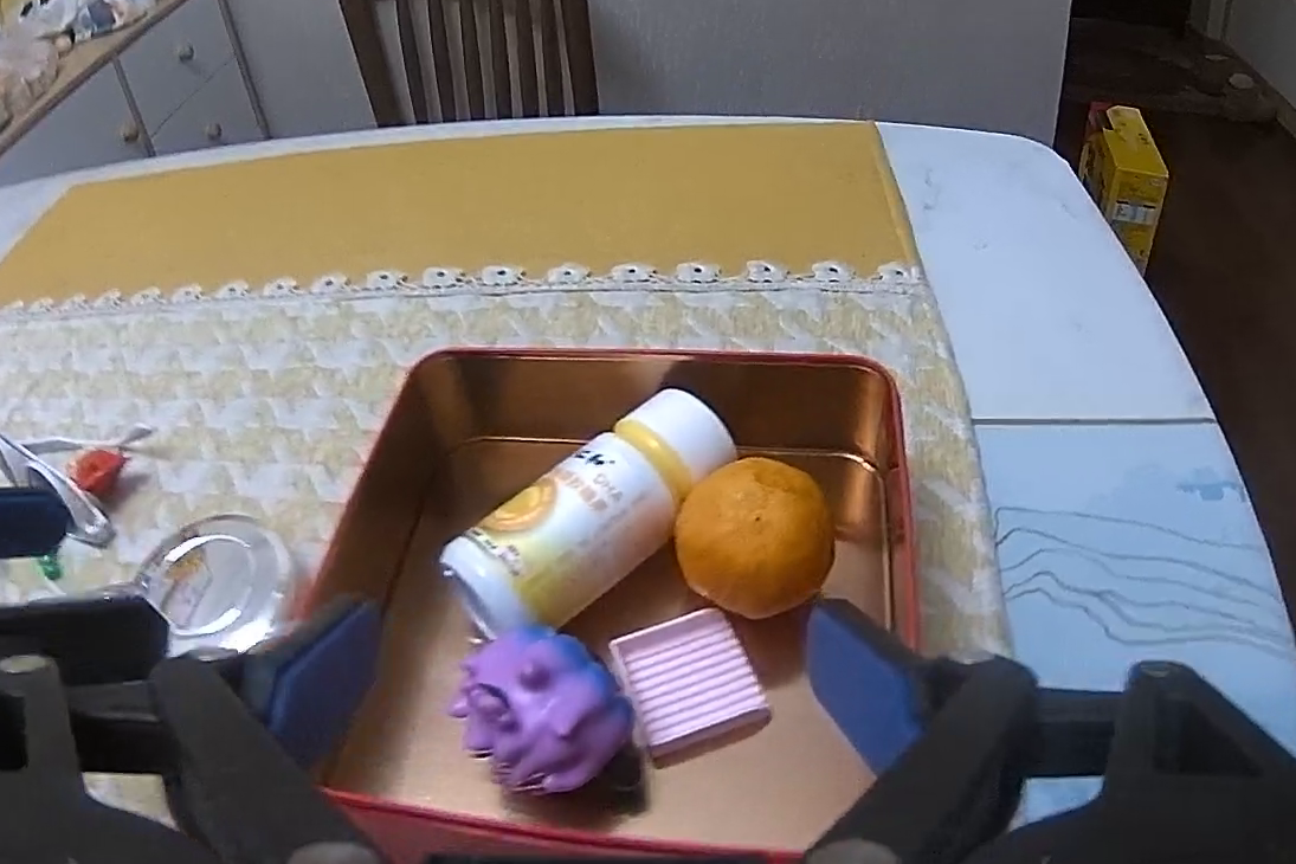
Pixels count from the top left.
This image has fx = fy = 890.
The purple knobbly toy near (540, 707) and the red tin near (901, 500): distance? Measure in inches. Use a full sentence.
The purple knobbly toy near (540, 707) and the red tin near (901, 500) sit about 5 in from each other.
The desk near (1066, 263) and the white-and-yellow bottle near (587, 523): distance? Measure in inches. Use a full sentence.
The desk near (1066, 263) and the white-and-yellow bottle near (587, 523) sit about 13 in from each other.
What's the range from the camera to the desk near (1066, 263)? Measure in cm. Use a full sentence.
Looking through the camera, the desk near (1066, 263) is about 43 cm away.
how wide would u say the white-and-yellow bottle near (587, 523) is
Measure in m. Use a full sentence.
The white-and-yellow bottle near (587, 523) measures 0.04 m across.
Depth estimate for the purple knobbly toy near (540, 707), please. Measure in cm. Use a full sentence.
From where the picture was taken, the purple knobbly toy near (540, 707) is about 23 cm away.
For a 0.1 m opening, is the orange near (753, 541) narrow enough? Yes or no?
yes
